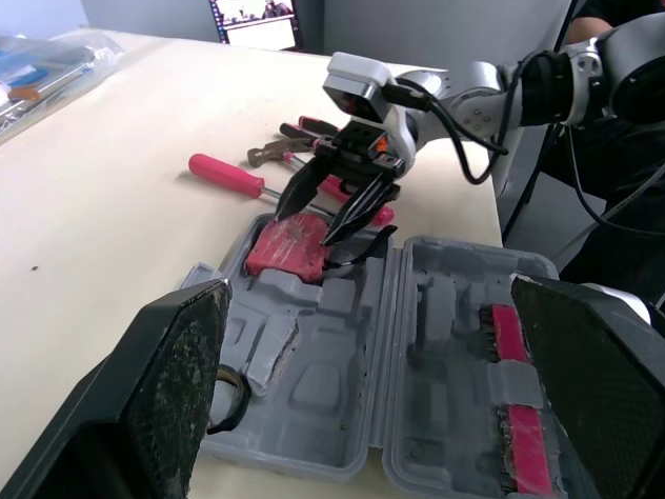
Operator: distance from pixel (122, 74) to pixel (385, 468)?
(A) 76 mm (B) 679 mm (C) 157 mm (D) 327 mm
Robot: (B)
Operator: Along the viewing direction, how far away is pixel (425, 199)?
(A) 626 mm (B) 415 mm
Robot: (B)
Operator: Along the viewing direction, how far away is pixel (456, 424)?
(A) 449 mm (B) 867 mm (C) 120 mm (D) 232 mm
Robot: (D)
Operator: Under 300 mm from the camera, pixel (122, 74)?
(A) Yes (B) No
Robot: (B)
